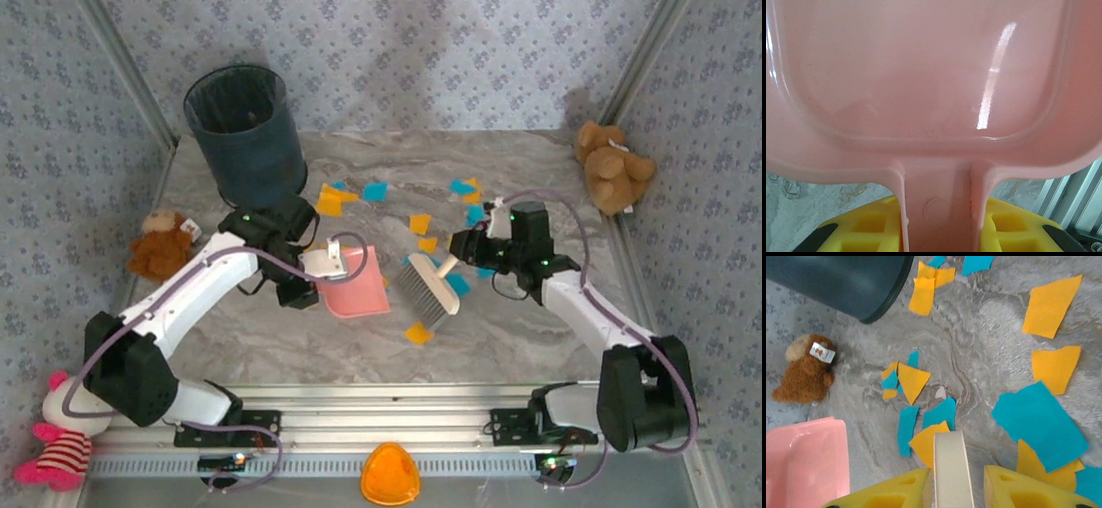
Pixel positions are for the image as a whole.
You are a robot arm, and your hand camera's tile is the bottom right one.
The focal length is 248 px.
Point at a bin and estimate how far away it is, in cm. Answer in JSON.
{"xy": [833, 263], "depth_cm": 40.0}
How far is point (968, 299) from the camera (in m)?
0.330
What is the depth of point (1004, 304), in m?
0.284
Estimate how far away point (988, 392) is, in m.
0.272
